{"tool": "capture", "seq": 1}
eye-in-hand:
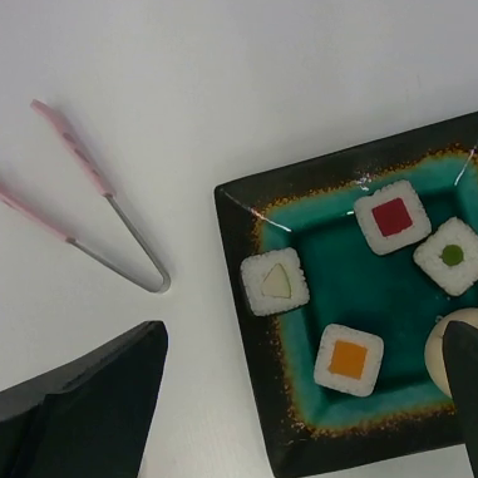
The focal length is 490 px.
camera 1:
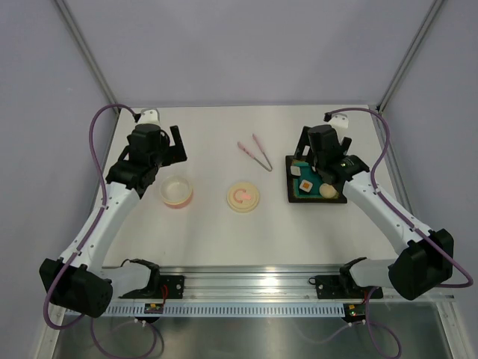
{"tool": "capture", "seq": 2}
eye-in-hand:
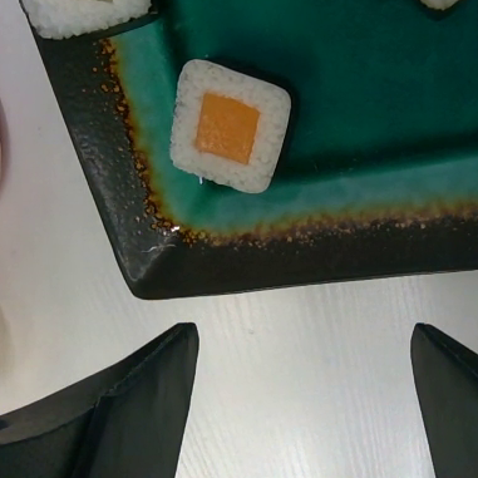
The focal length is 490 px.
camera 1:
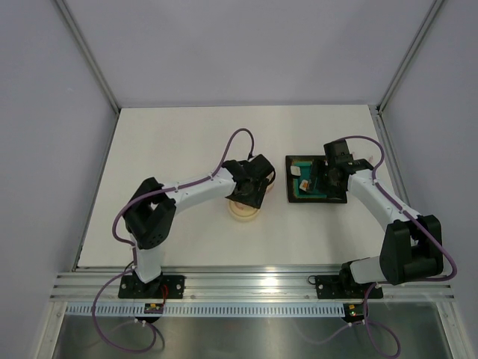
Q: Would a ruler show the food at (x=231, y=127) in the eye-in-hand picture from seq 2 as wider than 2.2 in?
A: no
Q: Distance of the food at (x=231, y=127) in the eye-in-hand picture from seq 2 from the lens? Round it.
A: The food at (x=231, y=127) in the eye-in-hand picture from seq 2 sits about 7 in away.
